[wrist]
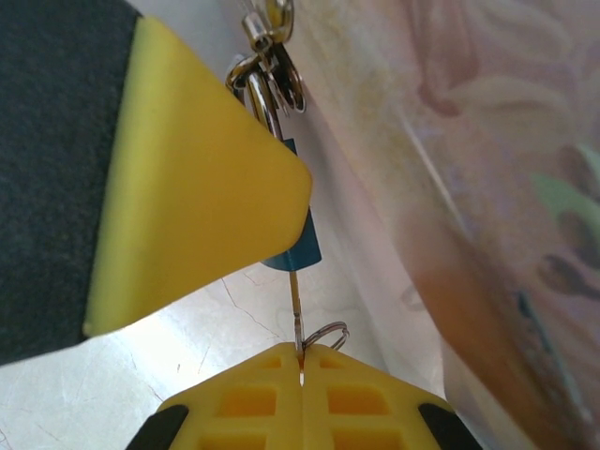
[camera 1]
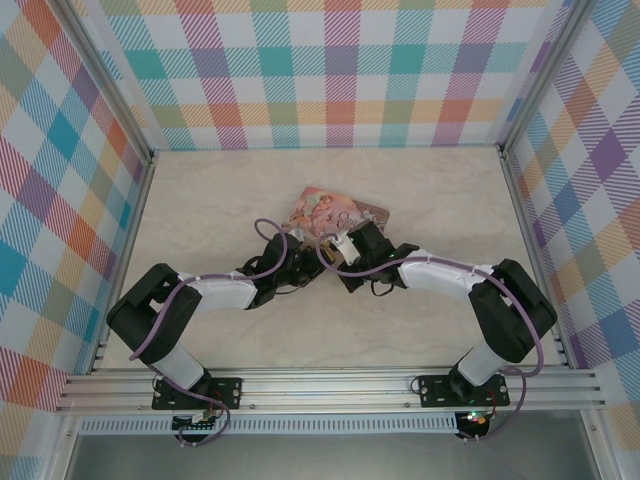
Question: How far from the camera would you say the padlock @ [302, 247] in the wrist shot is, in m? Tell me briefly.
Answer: Roughly 0.070 m from the viewpoint.

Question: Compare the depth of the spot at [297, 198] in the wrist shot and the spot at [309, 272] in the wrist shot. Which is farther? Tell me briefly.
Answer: I think the spot at [309, 272] in the wrist shot.

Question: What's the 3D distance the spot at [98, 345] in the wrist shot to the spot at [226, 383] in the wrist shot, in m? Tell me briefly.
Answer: Roughly 0.114 m in a straight line.

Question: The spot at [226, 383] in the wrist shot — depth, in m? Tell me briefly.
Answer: Roughly 0.071 m from the viewpoint.

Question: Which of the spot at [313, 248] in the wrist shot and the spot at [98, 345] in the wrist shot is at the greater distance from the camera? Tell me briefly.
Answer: The spot at [98, 345] in the wrist shot is the more distant one.

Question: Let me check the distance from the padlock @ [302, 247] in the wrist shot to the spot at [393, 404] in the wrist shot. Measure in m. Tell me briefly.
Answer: It's about 0.032 m.

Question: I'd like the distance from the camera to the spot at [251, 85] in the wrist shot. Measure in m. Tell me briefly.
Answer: Close to 0.076 m.

